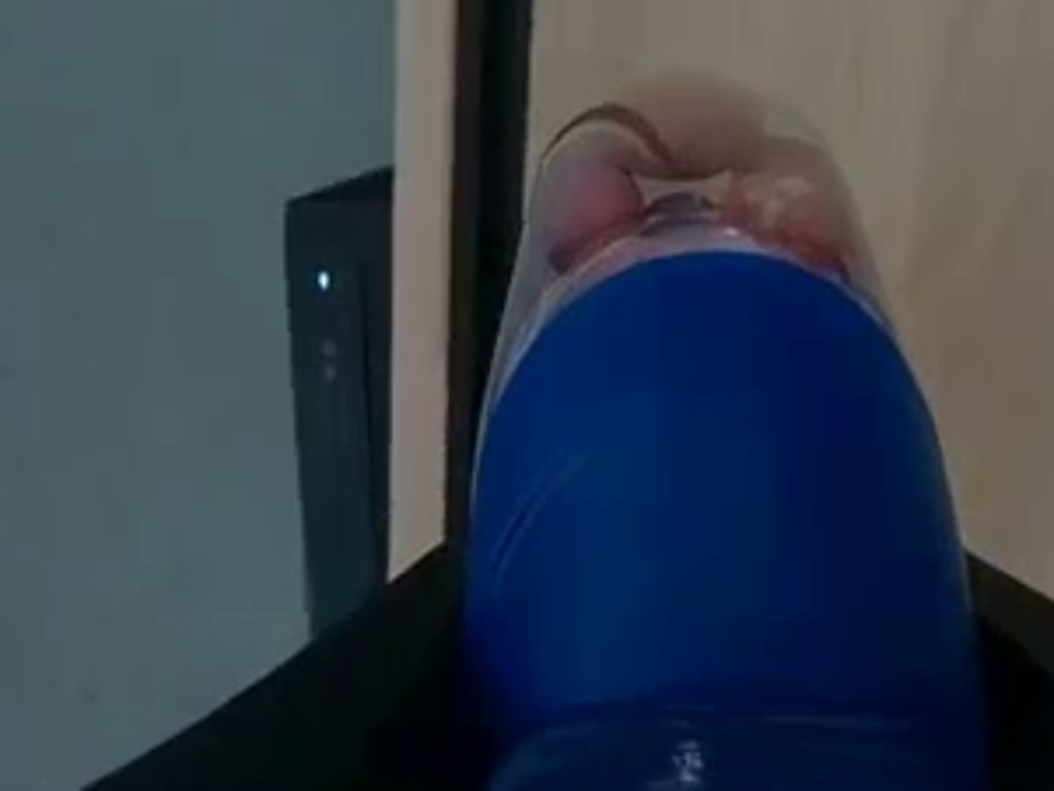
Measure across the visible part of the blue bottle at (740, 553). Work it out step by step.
True size ≈ 3.7 cm
Edge pixels: (466, 566), (960, 543)
Size in pixels = √((960 − 466)² + (566 − 543)²) = 495 px
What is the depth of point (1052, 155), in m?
0.188
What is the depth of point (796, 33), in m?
0.195
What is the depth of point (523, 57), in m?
0.214
